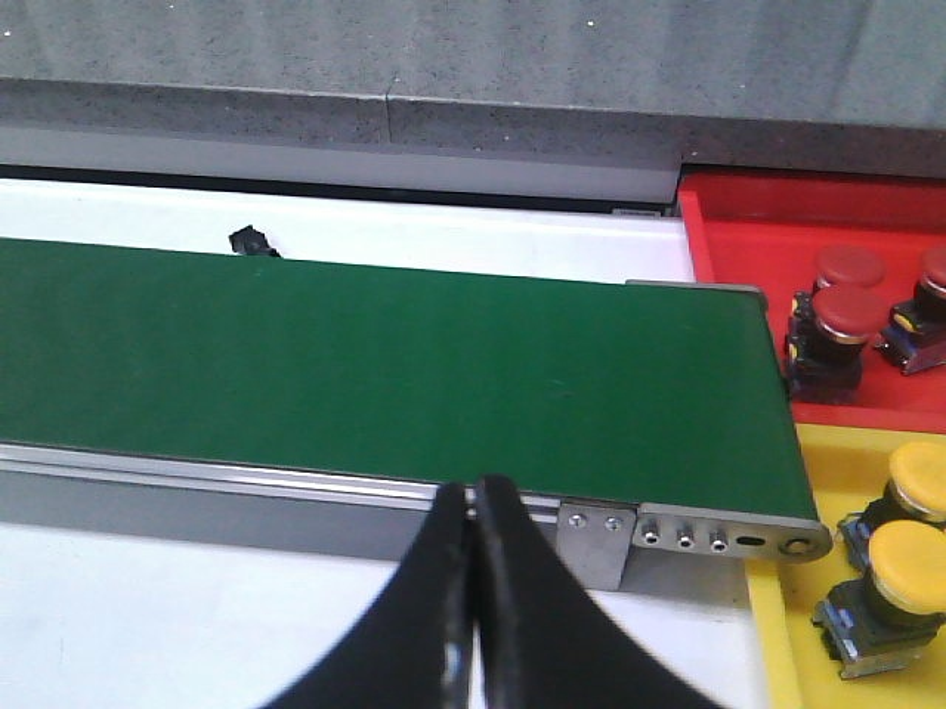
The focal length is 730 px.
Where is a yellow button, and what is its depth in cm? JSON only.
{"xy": [908, 550], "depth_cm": 28.8}
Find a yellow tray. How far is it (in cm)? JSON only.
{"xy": [846, 458], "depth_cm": 38.9}
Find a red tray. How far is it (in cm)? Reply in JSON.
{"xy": [757, 225], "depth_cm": 57.4}
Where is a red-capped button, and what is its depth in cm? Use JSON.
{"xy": [849, 265], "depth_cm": 42.2}
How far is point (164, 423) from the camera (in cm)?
34.5
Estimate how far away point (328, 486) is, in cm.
32.7
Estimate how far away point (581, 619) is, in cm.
7.4
